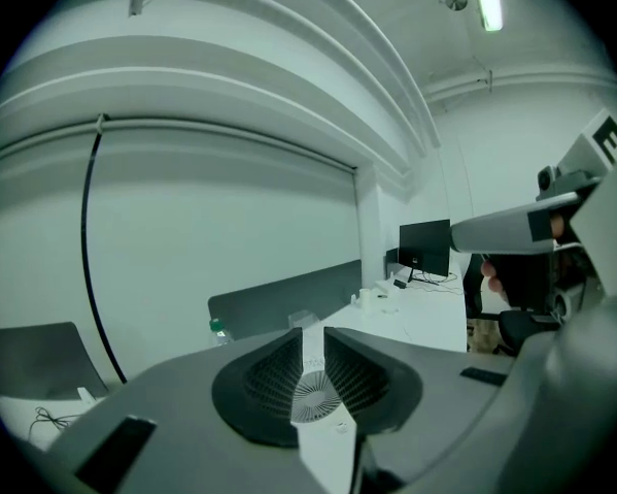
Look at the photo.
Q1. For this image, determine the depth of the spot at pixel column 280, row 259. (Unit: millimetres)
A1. Roughly 843 millimetres from the viewpoint.

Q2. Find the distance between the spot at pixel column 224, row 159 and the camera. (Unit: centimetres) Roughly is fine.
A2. Estimated at 66 centimetres.

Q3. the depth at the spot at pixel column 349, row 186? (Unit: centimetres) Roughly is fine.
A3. 130 centimetres or so.

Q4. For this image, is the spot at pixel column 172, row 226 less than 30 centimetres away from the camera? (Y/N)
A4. N.

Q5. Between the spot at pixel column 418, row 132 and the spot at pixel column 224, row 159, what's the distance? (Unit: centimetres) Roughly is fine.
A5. Close to 248 centimetres.

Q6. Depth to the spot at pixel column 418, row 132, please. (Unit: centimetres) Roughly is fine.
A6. Roughly 162 centimetres.

